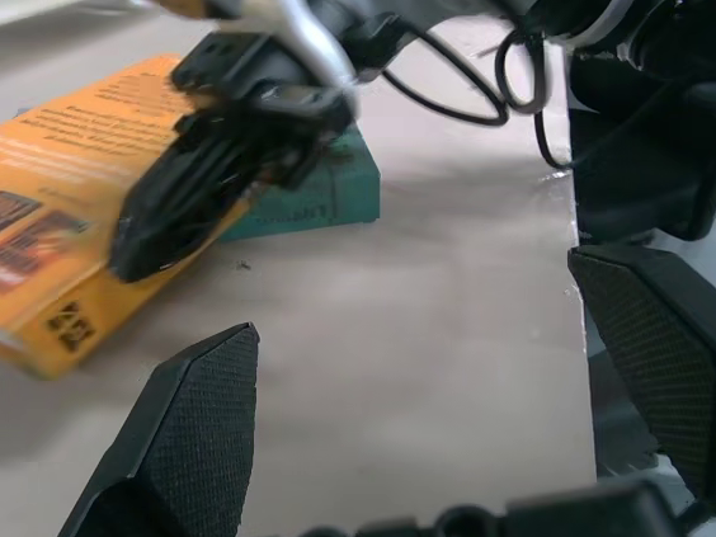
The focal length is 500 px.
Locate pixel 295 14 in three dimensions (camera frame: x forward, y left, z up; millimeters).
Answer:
(182, 23, 92)

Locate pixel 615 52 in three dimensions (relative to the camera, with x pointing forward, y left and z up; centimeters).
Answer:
(27.4, -14.2, 11.9)

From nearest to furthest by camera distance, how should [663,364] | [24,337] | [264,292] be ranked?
[663,364]
[24,337]
[264,292]

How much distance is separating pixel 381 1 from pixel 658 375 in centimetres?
19.5

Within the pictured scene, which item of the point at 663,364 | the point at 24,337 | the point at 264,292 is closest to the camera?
the point at 663,364

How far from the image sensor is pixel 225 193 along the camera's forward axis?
7.55 inches

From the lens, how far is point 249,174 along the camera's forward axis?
0.20m

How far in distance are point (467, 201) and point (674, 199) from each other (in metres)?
0.73

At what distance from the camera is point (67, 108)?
271mm

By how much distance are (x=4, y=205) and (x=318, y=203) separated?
139mm

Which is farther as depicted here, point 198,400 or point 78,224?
point 78,224

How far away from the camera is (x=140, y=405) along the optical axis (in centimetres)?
7.3

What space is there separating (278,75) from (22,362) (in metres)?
0.13

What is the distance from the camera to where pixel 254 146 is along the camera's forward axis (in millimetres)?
192

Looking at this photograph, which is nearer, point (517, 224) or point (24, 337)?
point (24, 337)

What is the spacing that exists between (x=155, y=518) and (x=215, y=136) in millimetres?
155

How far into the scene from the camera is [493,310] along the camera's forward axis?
0.24m

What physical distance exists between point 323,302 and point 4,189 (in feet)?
0.47

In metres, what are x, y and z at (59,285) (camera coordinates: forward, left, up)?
(0.169, 0.102, -0.006)

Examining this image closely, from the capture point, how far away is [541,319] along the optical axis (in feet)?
0.79

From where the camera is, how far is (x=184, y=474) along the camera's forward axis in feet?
0.23

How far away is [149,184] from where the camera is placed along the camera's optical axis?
0.614 feet

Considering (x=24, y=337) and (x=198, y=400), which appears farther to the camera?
(x=24, y=337)
